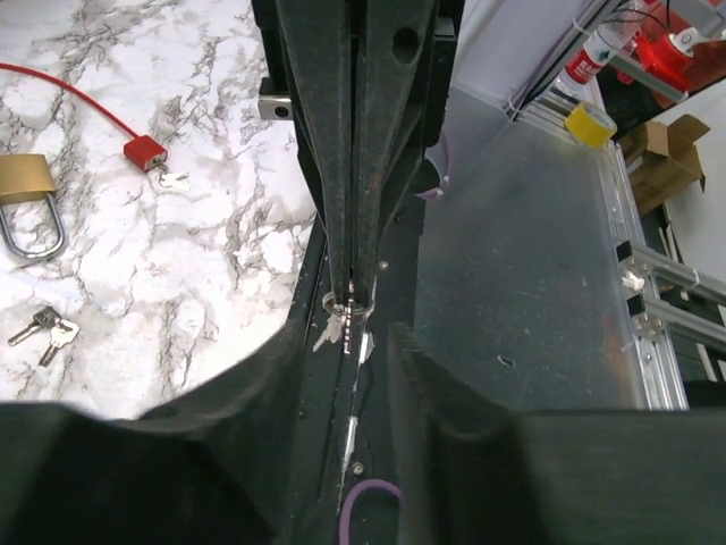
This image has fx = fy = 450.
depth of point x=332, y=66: 129 mm.
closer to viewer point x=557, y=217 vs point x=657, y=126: Point x=557, y=217.
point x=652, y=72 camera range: 1206 mm.
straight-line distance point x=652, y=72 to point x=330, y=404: 1315 mm.
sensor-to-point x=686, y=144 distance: 2377 mm.
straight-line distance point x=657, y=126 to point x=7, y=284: 2813 mm.
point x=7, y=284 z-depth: 386 mm.
